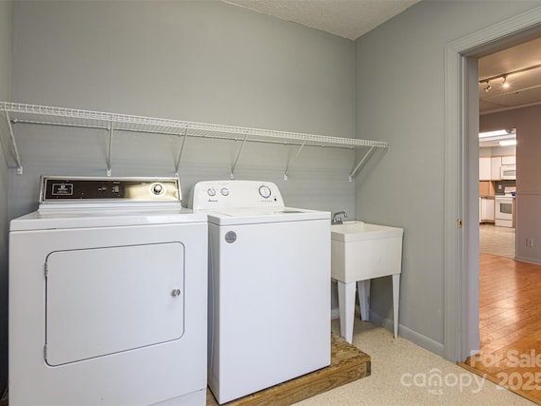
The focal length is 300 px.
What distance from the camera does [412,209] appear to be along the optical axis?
227 cm

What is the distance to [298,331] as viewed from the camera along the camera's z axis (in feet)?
5.33

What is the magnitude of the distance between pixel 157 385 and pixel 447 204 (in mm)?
1946

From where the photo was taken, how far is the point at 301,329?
1.64 m

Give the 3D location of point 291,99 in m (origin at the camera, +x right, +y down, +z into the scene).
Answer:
(0.17, -0.85, 2.48)

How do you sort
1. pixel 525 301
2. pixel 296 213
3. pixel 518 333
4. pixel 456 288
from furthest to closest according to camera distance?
pixel 525 301, pixel 518 333, pixel 456 288, pixel 296 213

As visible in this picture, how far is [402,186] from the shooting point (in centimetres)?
234

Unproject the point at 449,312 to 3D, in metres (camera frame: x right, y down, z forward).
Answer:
(1.15, 0.71, 1.99)

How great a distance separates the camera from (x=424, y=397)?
5.35ft

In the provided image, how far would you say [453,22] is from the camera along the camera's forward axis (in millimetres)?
1977

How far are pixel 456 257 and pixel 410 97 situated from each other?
3.87ft

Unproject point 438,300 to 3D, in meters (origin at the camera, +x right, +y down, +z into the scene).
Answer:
(1.13, 0.66, 2.07)

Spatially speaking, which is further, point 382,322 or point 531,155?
point 531,155

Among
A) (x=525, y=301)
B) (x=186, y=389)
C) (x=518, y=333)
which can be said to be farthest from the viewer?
(x=525, y=301)

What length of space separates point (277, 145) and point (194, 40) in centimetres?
94

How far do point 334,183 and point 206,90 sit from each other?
4.33 ft

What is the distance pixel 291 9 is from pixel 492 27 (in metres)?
1.32

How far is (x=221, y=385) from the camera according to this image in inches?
56.1

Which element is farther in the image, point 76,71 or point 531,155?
point 531,155

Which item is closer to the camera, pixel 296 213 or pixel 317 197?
pixel 296 213

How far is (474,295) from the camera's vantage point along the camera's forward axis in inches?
80.7

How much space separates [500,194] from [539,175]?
5.42 metres

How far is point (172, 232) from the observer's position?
1.33 m
